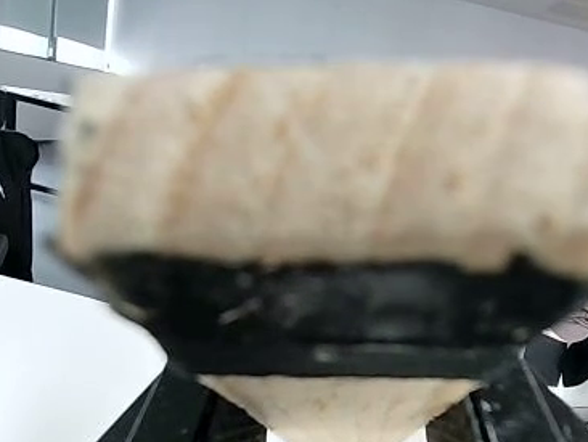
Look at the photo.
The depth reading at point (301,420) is 2.5 in.
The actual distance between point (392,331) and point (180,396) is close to 1.4 in.
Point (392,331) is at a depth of 1.6 in.
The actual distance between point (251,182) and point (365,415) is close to 1.5 in.
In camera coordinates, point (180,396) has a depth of 2.6 in.
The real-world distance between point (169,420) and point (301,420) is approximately 0.7 in.
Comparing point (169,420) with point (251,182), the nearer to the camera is point (251,182).
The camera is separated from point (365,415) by 2.4 in.
